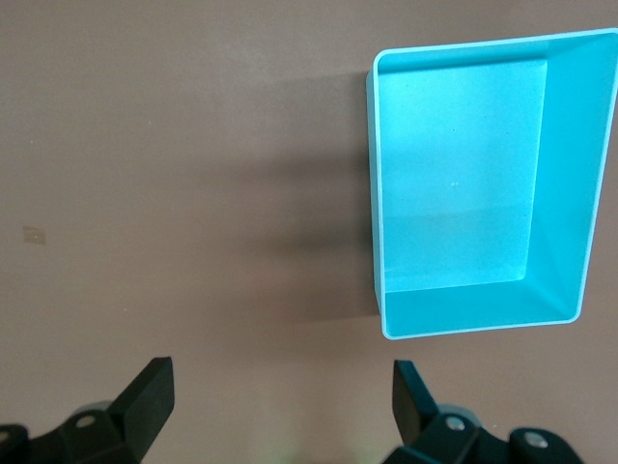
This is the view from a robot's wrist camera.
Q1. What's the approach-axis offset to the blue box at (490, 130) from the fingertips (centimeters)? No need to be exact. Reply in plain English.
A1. Along where the gripper points, the separation between its tips and the blue box at (490, 130) is 33 cm.

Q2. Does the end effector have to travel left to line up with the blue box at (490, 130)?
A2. no

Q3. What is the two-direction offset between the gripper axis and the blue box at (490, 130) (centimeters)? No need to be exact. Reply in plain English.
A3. The in-plane displacement from the gripper axis to the blue box at (490, 130) amounts to 24 cm to the right and 15 cm up.

